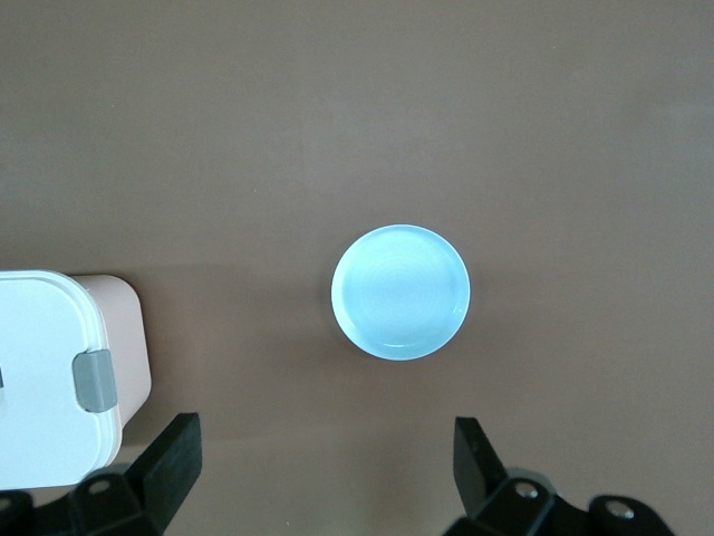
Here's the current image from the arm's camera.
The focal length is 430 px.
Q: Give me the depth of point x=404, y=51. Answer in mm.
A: roughly 545 millimetres
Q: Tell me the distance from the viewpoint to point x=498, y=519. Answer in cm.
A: roughly 9.4 centimetres
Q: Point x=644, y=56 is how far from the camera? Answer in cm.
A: roughly 54.7 centimetres
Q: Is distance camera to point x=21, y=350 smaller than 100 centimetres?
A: yes
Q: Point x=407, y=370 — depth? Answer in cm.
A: roughly 60.9 centimetres
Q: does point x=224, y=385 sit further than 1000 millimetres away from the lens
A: no
